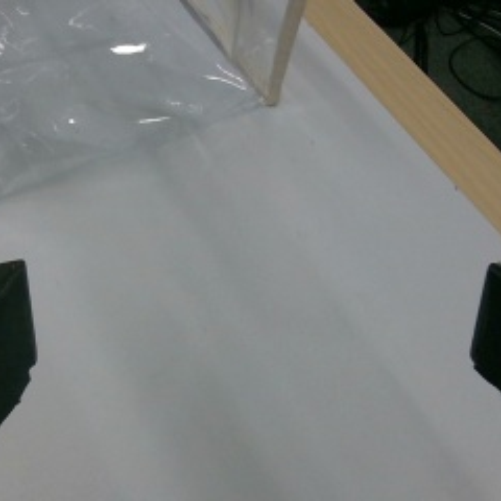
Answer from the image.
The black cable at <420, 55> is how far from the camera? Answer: 143.6 centimetres
